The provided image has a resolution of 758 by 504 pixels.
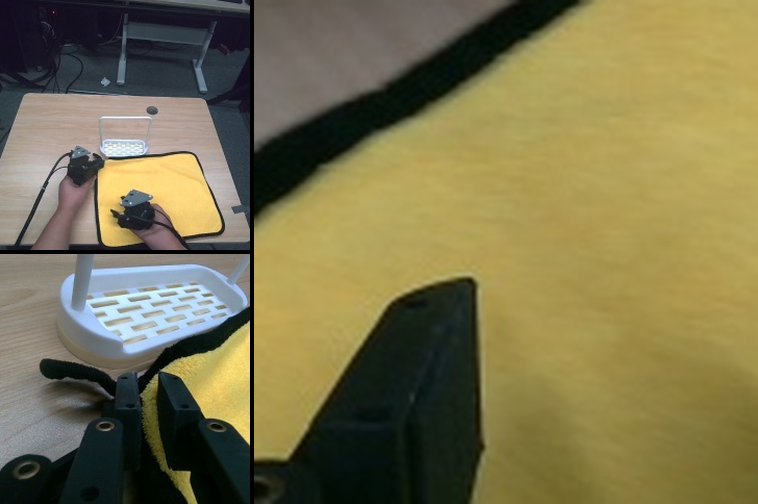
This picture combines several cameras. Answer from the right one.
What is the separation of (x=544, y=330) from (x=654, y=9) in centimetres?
7.1

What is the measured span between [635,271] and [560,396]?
2.4cm

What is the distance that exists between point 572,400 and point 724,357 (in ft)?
0.079

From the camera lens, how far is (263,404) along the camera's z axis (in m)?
0.129

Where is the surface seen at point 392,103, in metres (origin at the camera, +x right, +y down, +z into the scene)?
(-0.020, -0.027, 0.159)

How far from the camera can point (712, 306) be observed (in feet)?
0.425

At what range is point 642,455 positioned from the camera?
0.119 meters

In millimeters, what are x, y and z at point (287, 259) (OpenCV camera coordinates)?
(-35, 2, 143)

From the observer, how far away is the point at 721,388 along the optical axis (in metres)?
0.123

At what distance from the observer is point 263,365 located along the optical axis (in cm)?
13.3

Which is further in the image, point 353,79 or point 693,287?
point 353,79

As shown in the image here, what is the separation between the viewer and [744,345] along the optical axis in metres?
0.126

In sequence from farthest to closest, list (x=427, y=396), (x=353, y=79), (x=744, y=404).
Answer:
(x=353, y=79)
(x=744, y=404)
(x=427, y=396)

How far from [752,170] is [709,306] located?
2.8cm

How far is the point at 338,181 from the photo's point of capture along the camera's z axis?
151mm

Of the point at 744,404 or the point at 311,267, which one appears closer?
the point at 744,404

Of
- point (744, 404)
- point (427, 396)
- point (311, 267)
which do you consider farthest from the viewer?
point (311, 267)

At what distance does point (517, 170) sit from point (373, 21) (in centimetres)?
4.6

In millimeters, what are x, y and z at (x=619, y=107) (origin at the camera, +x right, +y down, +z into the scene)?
(21, -26, 153)

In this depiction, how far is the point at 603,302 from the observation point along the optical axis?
0.433ft

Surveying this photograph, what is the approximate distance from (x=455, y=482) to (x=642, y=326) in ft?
0.169

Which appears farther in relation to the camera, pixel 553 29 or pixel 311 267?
pixel 553 29

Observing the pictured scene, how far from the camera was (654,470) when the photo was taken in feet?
0.386
